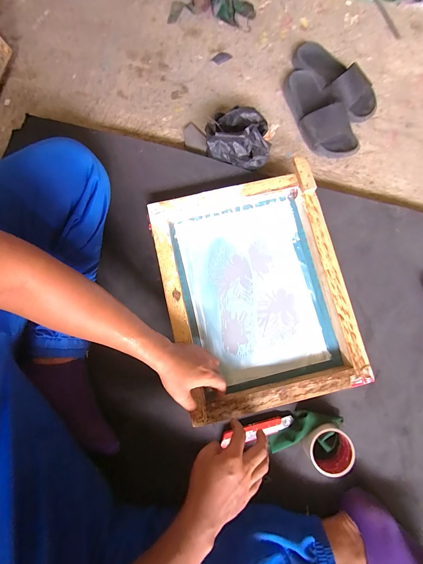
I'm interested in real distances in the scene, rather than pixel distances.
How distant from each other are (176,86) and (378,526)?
108.9 cm

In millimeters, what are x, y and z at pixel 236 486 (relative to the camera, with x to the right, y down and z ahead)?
(37, 301, 360)

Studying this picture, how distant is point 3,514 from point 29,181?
0.511 metres

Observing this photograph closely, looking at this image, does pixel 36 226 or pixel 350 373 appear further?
pixel 350 373

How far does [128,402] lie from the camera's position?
0.494 metres

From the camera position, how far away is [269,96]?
27.17 inches

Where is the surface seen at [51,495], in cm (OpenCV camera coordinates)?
(-25.9, 34.5, 39.4)

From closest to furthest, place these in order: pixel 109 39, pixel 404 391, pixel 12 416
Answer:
pixel 12 416, pixel 404 391, pixel 109 39

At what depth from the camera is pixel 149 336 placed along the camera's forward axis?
412mm

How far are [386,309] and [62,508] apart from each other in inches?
29.31

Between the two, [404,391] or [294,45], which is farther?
[294,45]

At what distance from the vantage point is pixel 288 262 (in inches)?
22.30

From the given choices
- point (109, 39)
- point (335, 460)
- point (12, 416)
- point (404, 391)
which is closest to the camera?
point (12, 416)

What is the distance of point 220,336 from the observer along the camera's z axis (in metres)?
0.541

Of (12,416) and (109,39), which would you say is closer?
(12,416)

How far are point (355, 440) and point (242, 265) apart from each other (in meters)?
0.437

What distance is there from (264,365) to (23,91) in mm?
916

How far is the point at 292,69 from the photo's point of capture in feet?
2.192

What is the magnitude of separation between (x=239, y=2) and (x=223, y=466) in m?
1.146

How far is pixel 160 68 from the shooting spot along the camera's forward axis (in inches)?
27.09

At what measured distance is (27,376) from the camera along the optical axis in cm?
43.8

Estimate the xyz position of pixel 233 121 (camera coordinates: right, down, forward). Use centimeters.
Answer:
(5.1, -38.0, 57.8)

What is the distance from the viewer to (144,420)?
19.14 inches
